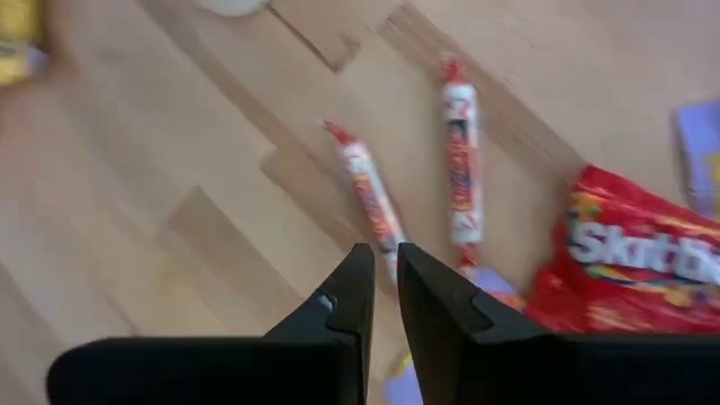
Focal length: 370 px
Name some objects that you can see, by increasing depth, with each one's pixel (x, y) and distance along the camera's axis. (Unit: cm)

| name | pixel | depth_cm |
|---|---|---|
| red Skittles bag | [628, 259] | 12.4 |
| purple yellow candy wrapper | [699, 125] | 13.1 |
| white red candy stick | [461, 115] | 14.3 |
| white red candy stick | [368, 186] | 15.5 |
| purple yellow candy wrapper | [402, 387] | 16.7 |

